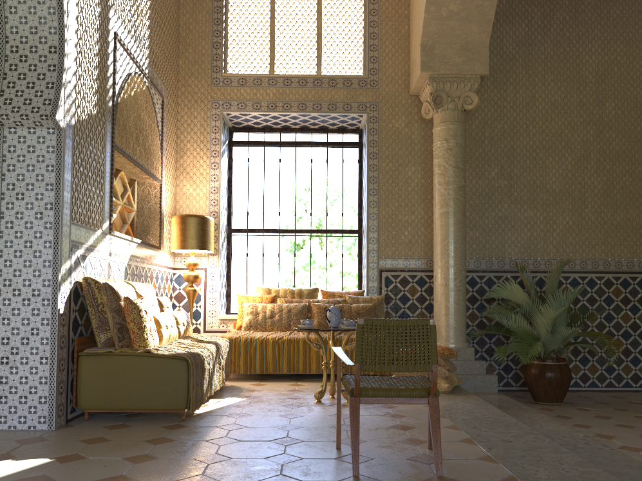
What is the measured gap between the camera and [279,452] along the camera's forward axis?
4916 mm

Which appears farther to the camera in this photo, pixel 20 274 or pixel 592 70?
pixel 592 70

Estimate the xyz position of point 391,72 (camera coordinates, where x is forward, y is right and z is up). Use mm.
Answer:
(11325, 1383, 3265)

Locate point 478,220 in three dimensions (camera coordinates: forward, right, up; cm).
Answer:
(1103, 304, 39)

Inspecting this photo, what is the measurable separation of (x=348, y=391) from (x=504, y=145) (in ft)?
26.3

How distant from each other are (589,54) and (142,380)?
10.4 meters

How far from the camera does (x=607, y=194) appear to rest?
439 inches

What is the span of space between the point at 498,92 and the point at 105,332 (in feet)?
28.3

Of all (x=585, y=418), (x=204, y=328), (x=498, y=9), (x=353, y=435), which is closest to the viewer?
(x=353, y=435)

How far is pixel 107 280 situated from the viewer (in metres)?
6.89

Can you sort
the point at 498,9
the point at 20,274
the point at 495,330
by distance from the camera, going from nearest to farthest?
the point at 20,274
the point at 495,330
the point at 498,9

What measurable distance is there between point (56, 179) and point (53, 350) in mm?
1753

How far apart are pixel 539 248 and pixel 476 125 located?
2.70 metres

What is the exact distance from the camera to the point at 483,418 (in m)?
6.42

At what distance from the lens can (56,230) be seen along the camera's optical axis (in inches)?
231

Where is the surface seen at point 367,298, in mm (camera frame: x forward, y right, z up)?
(10435, 852, -1061)

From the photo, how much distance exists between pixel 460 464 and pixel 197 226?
651 cm

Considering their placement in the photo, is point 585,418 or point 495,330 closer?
point 585,418

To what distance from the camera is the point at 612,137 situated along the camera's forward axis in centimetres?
1126

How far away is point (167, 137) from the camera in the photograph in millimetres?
10403

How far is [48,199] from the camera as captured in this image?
19.4 feet

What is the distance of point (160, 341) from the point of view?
6.92 meters
